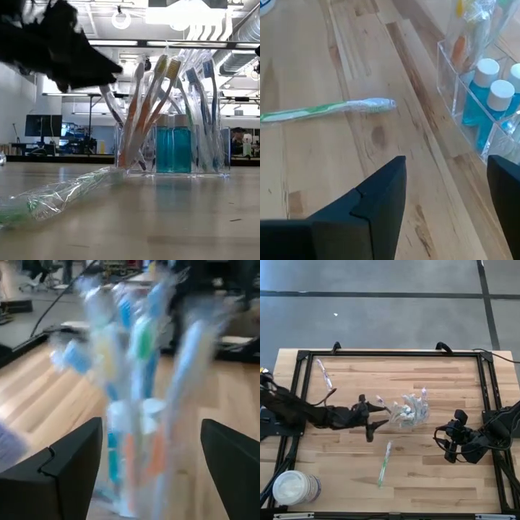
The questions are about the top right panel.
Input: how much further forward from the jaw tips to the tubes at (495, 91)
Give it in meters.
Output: Roughly 0.125 m
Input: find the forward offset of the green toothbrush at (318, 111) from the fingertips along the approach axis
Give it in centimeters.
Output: Roughly 20.8 cm
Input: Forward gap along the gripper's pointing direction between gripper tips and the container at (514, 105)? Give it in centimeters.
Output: Roughly 13.7 cm
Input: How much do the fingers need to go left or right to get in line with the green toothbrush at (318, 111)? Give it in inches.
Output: Left: 5.9 in
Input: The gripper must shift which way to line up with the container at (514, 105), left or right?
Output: Right
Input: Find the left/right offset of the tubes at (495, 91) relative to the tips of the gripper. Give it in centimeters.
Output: Right: 5.1 cm
